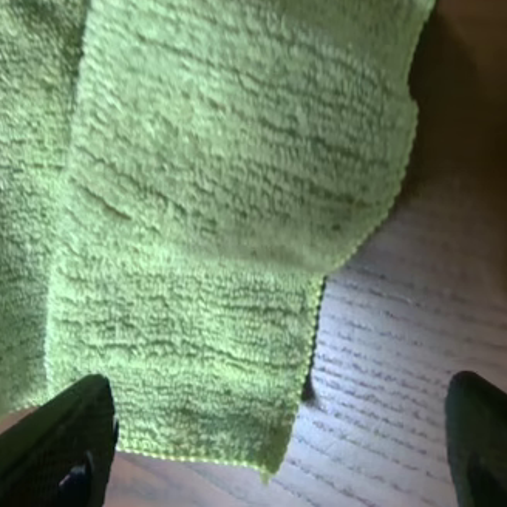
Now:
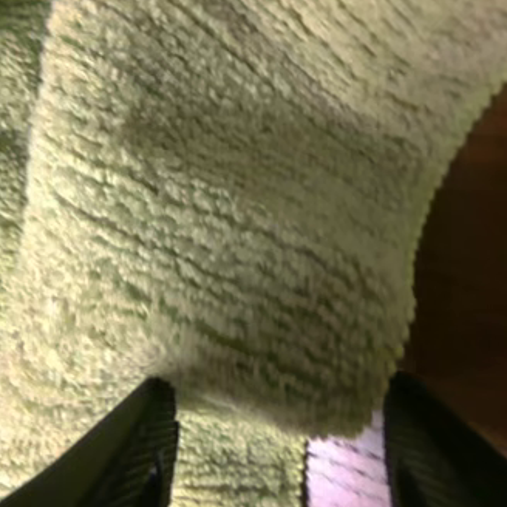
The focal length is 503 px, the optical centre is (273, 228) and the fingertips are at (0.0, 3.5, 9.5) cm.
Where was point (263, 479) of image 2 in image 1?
[287, 303]
